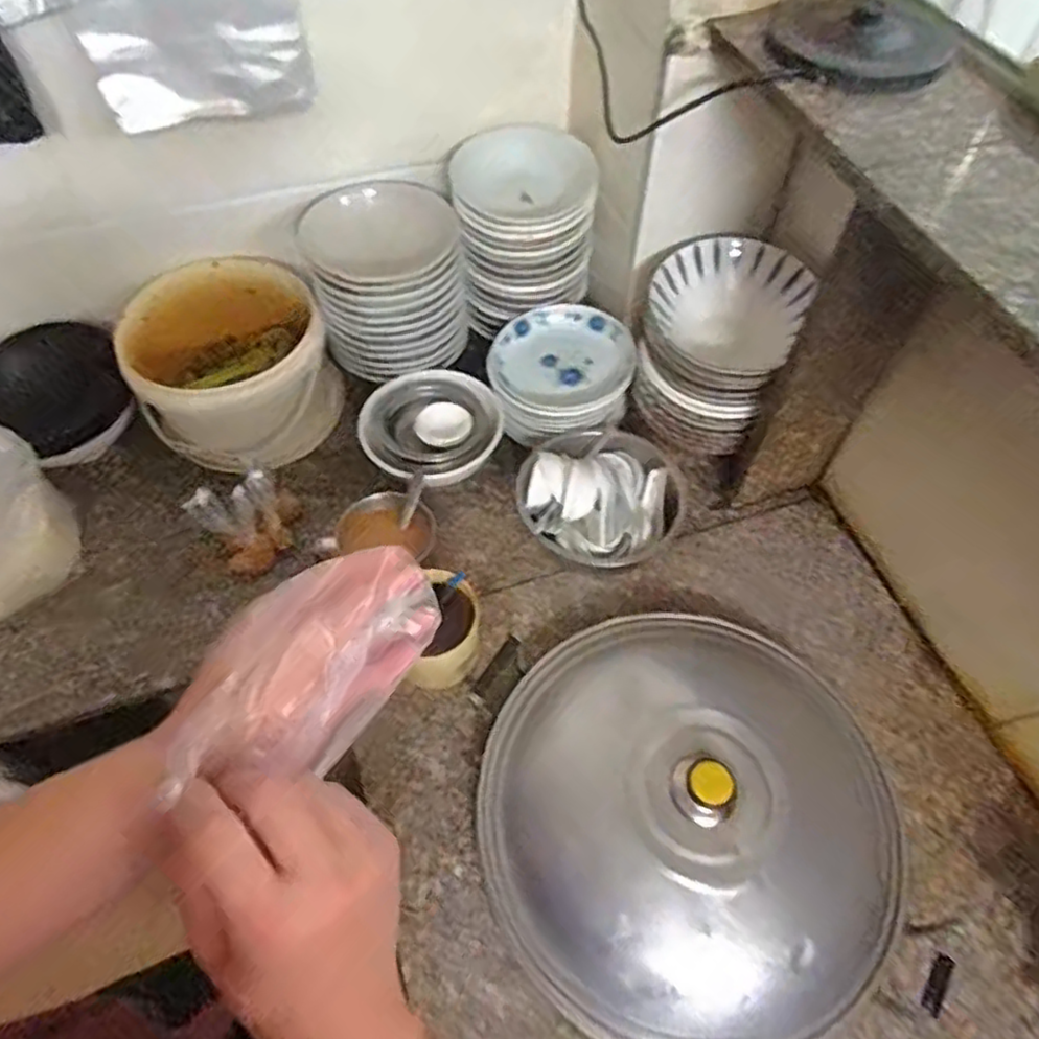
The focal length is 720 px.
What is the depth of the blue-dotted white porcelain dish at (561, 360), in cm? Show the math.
Opposite edges: (486, 360), (635, 360)
Real size ≈ 19.1 cm
Size in pixels = 635 − 486 = 149 px
Depth = focal length × real size ÷ size in pixels = 720 × 19.1 ÷ 149 = 92.3 cm
